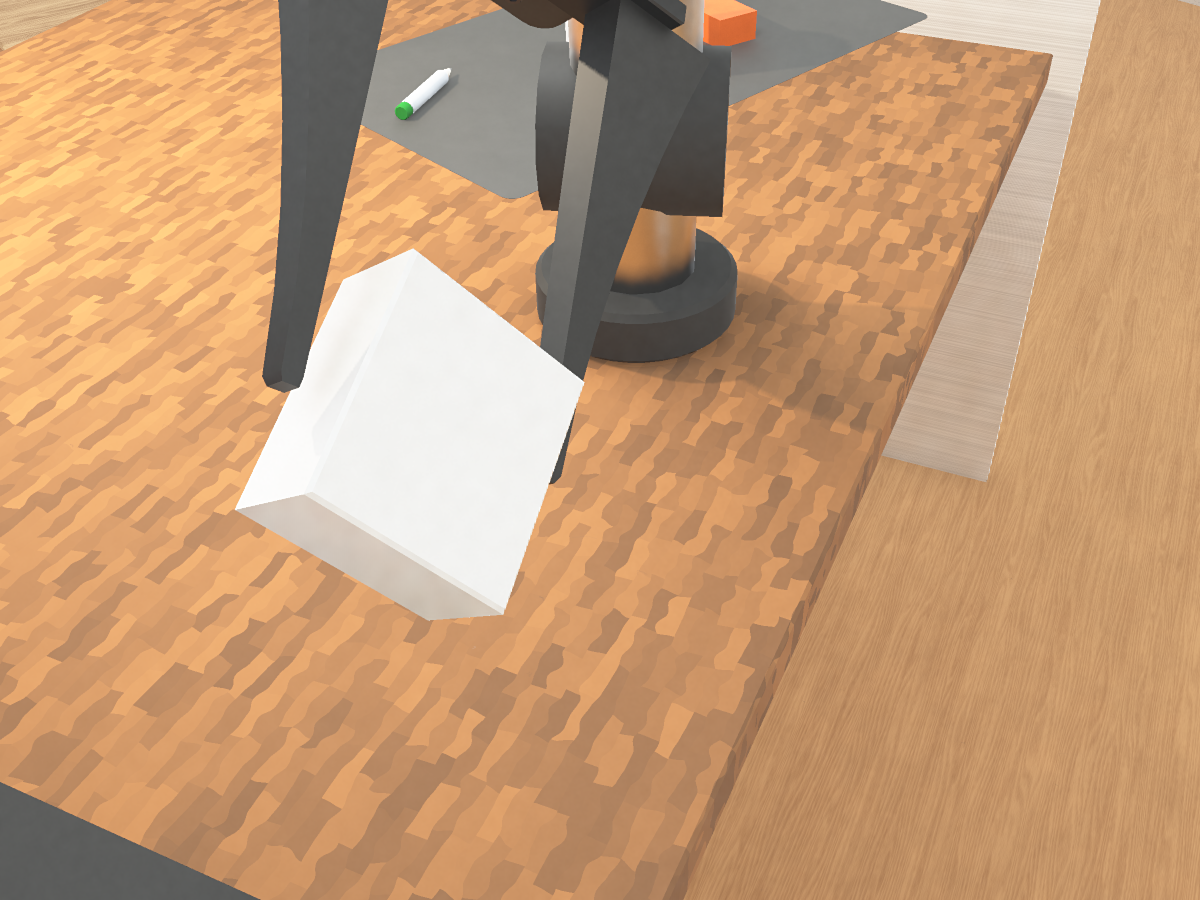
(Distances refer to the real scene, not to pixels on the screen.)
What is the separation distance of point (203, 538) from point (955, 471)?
1.433 metres

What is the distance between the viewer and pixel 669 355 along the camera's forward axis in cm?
76.4

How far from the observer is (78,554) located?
64.3 cm

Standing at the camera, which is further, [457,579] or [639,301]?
[639,301]

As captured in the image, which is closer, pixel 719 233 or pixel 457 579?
pixel 457 579

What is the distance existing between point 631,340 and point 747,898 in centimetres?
81.4

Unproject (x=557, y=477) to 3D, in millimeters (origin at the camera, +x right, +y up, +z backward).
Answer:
(-9, -6, -259)

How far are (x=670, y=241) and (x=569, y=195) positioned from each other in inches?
18.72

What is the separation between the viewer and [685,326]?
75.5cm

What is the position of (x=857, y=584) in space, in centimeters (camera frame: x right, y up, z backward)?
(35.1, -18.3, -170.4)

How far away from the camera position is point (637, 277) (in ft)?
2.484

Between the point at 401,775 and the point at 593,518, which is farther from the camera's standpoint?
the point at 593,518

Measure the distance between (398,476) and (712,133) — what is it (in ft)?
1.667

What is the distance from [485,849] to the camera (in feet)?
1.655

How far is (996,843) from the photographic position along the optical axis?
4.553ft

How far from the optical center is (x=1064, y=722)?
4.975 ft

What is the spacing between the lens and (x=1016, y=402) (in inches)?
79.44
